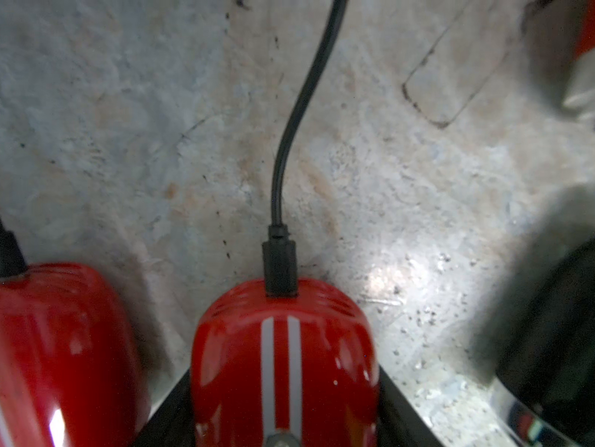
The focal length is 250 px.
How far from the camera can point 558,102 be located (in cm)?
7.9

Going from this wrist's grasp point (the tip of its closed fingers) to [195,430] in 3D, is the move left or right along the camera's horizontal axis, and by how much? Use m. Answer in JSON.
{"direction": "left", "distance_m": 0.021}

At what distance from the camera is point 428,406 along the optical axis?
100mm

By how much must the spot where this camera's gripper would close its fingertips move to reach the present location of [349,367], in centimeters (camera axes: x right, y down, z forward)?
(1.7, -2.0, -3.4)

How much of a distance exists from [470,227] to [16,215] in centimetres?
15.9

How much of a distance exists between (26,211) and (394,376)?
0.481 feet

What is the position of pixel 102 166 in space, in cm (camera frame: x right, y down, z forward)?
(-6.6, -1.8, 8.1)

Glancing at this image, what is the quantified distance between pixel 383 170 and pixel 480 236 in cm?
3.9

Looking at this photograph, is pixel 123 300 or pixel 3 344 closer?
pixel 3 344

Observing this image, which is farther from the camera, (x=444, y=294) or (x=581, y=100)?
(x=444, y=294)

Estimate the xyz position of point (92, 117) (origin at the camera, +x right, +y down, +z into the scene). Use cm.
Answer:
(-6.7, -3.2, 7.8)

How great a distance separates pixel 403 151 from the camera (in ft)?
0.268

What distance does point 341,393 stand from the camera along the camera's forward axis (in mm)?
59

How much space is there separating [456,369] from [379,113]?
9.2cm

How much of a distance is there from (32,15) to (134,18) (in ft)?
0.103

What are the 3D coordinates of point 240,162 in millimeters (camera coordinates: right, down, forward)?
(-19, -19, 82)

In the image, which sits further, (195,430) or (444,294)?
(444,294)

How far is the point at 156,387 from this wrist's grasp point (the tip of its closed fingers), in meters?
0.053

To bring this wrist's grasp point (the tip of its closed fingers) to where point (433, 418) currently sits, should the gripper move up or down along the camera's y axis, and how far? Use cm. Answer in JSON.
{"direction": "down", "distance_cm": 2.1}

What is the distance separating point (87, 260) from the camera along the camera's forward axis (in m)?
0.087

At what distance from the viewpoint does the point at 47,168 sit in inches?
3.20

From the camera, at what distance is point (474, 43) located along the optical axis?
76mm

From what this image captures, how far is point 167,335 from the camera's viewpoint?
0.093m

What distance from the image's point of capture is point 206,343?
6.0 centimetres

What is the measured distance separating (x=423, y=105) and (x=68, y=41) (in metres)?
0.111
